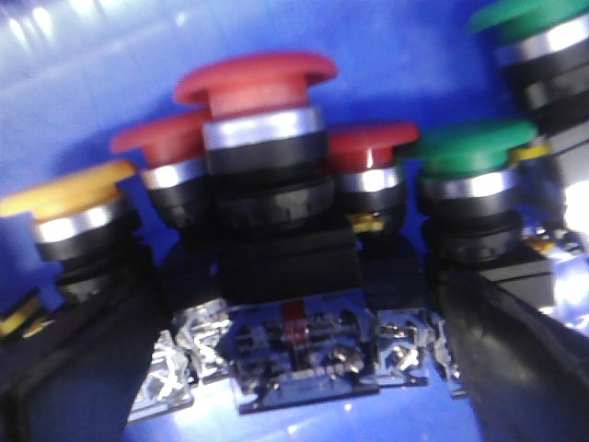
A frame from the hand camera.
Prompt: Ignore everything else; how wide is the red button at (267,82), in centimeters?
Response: 1.1 cm.

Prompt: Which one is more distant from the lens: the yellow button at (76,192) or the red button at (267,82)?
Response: The yellow button.

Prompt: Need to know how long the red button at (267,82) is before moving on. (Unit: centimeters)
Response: 3.6 cm.

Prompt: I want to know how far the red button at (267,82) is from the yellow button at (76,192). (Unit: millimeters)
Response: 61 mm.

